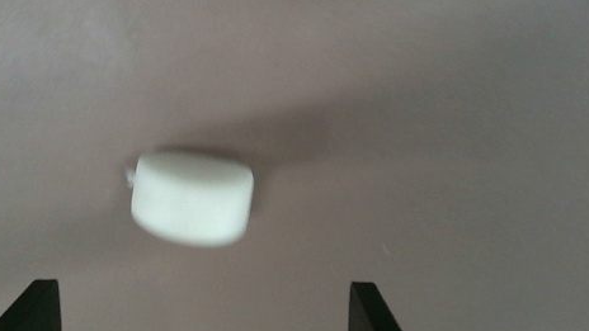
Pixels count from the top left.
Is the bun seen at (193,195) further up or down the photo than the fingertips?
In the photo, the bun seen at (193,195) appears further up.
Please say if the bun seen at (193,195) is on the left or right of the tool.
Relative to the gripper, the bun seen at (193,195) is on the left.
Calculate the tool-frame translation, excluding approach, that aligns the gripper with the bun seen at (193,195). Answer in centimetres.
The alignment correction needed for the bun seen at (193,195) in the end effector's frame is 1.0 centimetres to the left and 2.0 centimetres up.
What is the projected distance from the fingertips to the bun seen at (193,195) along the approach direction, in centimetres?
In the gripper's forward direction, the gap from the tips to the bun seen at (193,195) measures 7.9 centimetres.
